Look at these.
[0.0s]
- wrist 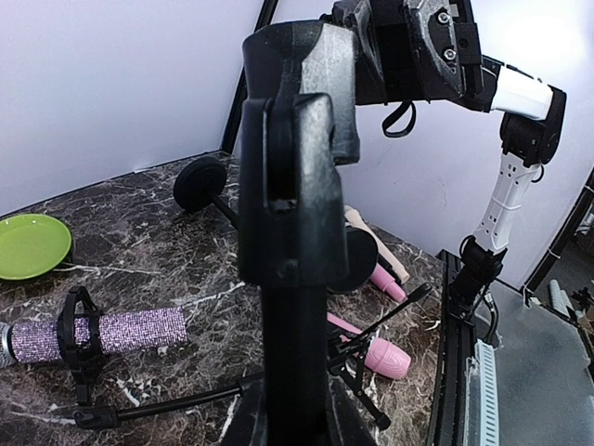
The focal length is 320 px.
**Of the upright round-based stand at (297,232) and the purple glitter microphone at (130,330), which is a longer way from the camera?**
purple glitter microphone

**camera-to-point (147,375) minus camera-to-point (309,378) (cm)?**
21.9

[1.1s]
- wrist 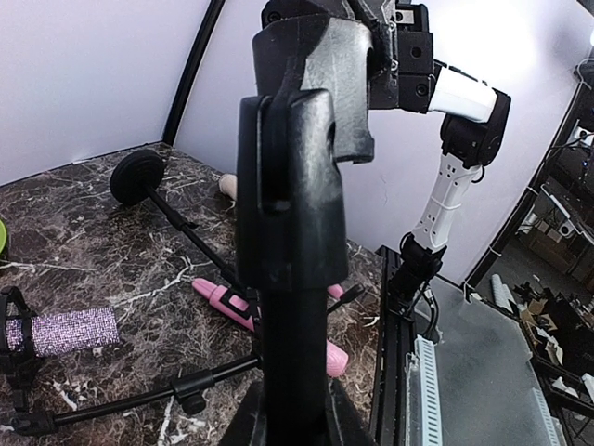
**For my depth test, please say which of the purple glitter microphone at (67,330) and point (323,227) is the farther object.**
purple glitter microphone at (67,330)

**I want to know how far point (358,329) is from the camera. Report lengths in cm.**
51.5

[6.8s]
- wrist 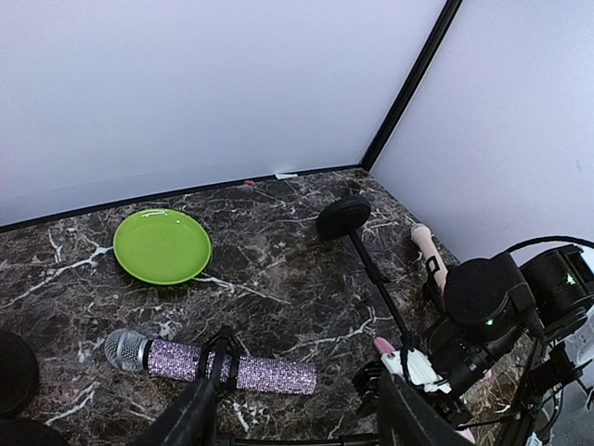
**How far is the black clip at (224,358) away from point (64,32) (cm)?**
43.4

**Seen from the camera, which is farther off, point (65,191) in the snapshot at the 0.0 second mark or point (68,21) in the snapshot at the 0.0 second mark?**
point (65,191) in the snapshot at the 0.0 second mark

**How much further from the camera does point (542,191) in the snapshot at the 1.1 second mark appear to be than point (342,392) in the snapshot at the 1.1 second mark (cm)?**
58.6

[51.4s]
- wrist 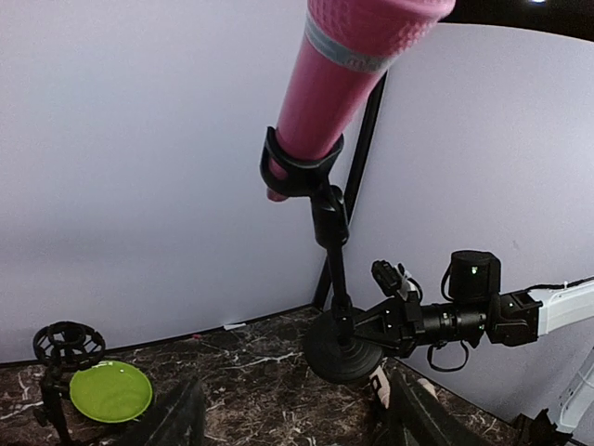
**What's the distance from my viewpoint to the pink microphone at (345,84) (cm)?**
10.2

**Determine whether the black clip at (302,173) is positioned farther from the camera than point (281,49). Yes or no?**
no

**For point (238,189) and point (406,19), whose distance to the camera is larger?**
point (238,189)

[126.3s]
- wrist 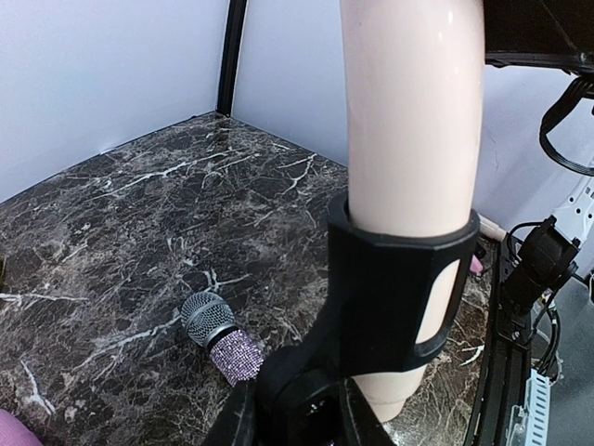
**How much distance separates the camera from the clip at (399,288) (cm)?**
7.1

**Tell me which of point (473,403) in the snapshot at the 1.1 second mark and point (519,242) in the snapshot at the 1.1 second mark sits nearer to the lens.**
point (473,403) in the snapshot at the 1.1 second mark

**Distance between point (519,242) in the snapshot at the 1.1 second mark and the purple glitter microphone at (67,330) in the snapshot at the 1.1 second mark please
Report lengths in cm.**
576.2

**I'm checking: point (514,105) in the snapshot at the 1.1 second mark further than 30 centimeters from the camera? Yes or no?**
yes

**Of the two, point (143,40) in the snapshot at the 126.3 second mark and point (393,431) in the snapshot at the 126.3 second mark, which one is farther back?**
point (143,40) in the snapshot at the 126.3 second mark

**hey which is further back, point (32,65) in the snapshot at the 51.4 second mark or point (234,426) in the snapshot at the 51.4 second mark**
point (234,426) in the snapshot at the 51.4 second mark

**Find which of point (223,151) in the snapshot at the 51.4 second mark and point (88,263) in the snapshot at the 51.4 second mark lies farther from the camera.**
point (223,151) in the snapshot at the 51.4 second mark

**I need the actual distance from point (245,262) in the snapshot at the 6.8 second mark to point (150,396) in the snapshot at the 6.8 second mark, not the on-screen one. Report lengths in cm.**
26.0

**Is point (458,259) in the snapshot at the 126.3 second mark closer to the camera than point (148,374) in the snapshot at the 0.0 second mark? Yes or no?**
yes

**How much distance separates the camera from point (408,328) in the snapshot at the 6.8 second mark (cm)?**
52.3

